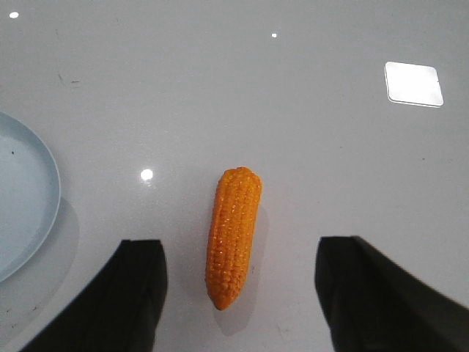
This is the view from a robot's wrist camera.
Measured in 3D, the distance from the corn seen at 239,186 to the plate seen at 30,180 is 9 inches.
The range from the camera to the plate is 16 inches.
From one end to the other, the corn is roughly 5 inches.
